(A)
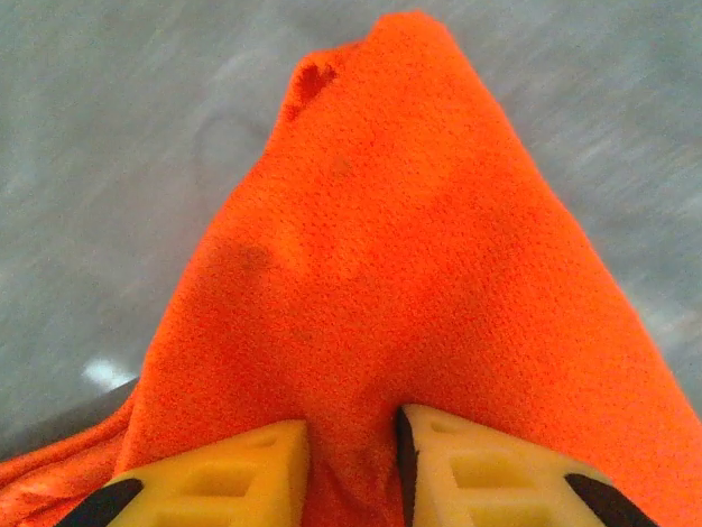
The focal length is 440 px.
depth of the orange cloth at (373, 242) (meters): 0.090
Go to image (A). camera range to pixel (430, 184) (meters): 0.090
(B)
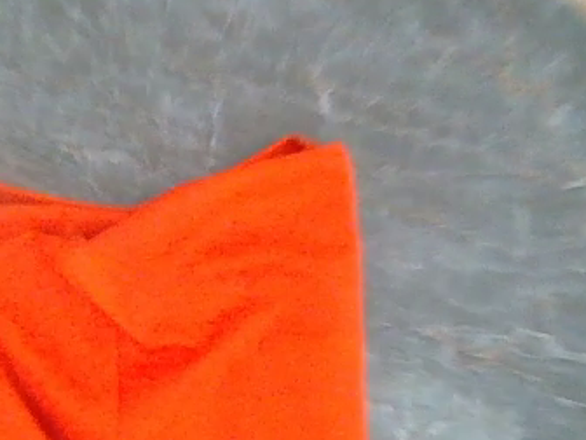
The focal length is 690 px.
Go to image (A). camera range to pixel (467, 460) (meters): 0.070
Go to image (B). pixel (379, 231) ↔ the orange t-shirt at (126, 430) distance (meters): 0.130
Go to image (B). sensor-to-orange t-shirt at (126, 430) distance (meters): 0.231
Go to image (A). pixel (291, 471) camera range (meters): 0.072
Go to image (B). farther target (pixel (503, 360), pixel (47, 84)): pixel (503, 360)
